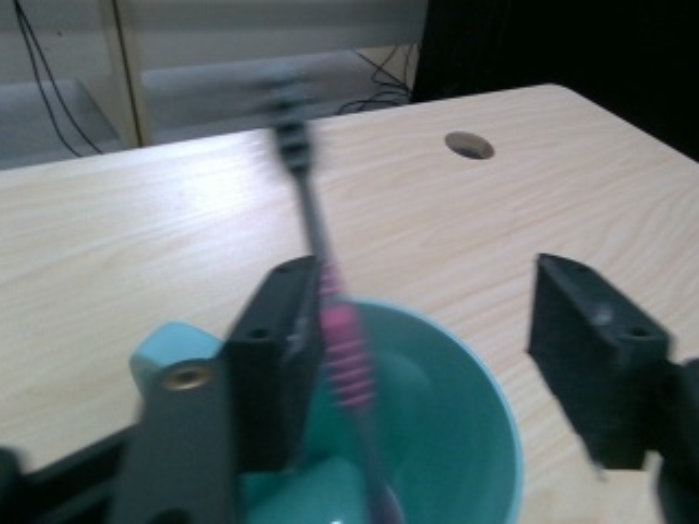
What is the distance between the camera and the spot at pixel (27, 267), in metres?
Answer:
Estimated at 0.268 m.
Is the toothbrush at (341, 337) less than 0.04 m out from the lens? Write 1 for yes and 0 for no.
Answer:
0
